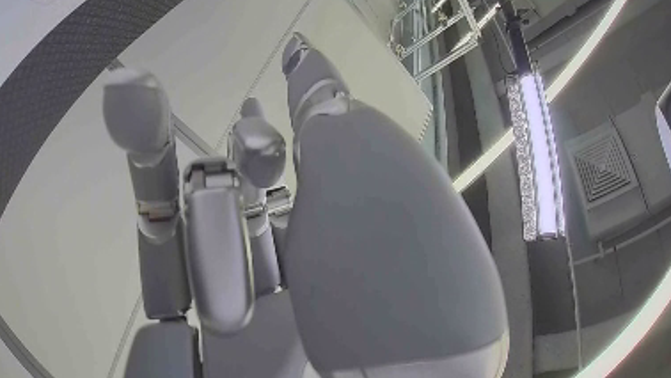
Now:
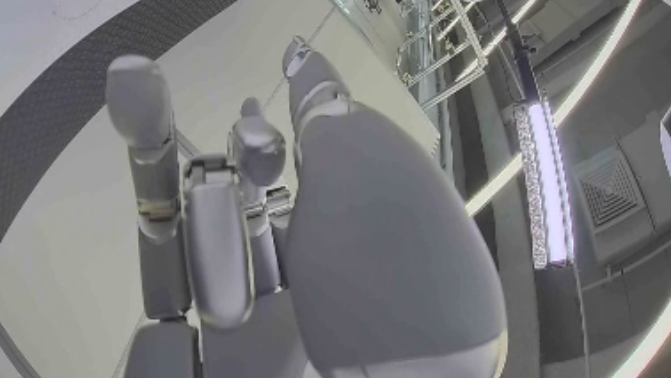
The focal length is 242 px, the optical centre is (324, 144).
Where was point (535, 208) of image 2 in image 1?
[526, 182]
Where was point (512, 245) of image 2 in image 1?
[504, 217]
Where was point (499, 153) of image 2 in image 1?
[493, 125]
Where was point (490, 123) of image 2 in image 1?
[484, 94]
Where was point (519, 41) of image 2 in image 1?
[511, 12]
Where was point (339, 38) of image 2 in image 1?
[330, 9]
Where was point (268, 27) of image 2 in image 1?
[257, 0]
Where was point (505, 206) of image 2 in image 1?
[497, 178]
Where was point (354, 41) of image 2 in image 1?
[344, 12]
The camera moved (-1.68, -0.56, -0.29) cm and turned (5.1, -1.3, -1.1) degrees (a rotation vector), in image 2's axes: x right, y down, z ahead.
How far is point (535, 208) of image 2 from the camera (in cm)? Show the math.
Match in image 1: (526, 182)
Lens distortion: too large to triangulate
Depth: about 49.8 cm
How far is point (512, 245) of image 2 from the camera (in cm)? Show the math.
Match in image 1: (504, 217)
Lens distortion: too large to triangulate
Depth: about 219.5 cm
